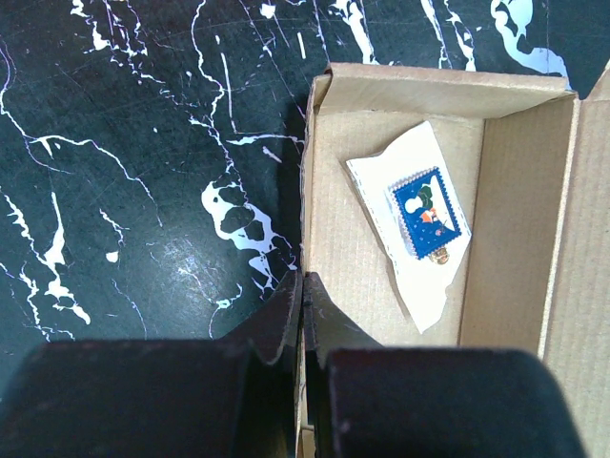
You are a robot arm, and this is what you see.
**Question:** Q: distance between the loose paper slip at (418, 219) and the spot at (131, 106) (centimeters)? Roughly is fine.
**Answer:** 14 centimetres

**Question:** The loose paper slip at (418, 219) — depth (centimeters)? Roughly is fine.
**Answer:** 18 centimetres

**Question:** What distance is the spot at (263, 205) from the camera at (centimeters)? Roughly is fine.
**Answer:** 18 centimetres

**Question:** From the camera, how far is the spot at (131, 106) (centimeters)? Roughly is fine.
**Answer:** 17 centimetres

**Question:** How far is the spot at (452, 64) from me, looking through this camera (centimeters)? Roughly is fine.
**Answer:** 18 centimetres

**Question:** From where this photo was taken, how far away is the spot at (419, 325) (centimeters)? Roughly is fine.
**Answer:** 19 centimetres

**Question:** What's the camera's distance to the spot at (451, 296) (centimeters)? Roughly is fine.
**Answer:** 20 centimetres

